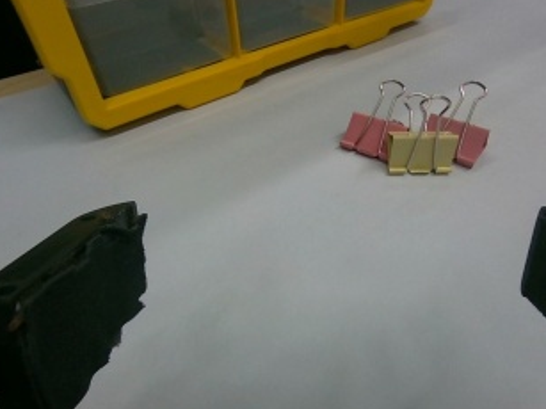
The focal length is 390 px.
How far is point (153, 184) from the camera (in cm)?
25.6
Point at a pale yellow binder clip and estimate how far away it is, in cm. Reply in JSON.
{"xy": [420, 153], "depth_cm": 25.2}
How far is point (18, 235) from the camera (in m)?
0.225
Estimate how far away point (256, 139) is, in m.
0.292
